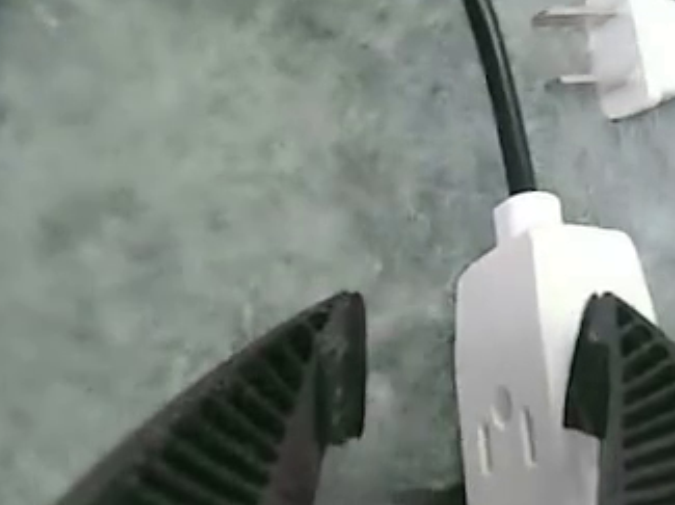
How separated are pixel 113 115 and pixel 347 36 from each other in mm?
40

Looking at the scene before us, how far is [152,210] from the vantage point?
0.443ft

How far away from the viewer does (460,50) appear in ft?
0.521

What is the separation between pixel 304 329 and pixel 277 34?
0.170ft

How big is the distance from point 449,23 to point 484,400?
2.53 inches

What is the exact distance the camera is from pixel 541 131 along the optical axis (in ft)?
0.534

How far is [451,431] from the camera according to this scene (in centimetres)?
14.8

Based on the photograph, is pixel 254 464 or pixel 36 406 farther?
pixel 36 406

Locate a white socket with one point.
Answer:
(528,395)

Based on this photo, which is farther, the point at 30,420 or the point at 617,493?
the point at 30,420

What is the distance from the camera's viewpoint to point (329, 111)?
148mm

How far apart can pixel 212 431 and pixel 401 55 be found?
76 millimetres

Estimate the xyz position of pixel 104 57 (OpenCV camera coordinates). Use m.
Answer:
(-0.033, -0.028, 0.136)

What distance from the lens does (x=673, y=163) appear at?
174 millimetres

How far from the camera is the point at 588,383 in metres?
0.116

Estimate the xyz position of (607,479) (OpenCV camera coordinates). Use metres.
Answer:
(0.027, 0.023, 0.095)

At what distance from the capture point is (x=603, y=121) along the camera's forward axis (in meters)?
0.169

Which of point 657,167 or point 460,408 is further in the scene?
point 657,167
